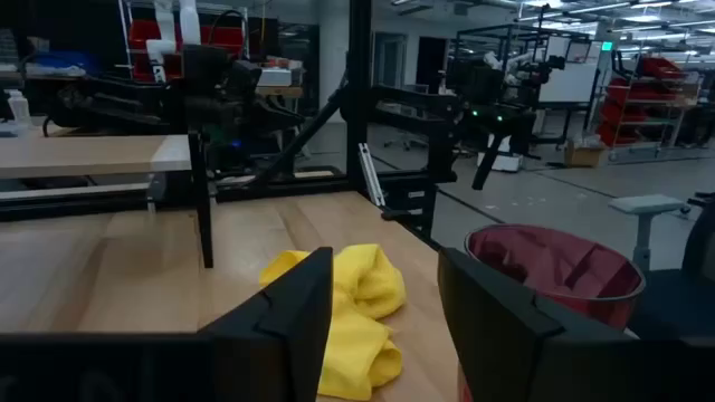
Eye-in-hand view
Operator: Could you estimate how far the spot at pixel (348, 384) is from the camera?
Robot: 29 centimeters
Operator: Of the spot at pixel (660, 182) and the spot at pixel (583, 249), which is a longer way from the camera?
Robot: the spot at pixel (660, 182)
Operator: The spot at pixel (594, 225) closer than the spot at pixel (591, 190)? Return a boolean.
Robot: true
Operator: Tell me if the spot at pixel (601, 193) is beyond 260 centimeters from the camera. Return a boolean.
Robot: true
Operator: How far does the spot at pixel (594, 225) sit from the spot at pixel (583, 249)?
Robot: 312 centimeters
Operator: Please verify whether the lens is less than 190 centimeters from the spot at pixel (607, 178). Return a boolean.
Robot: false
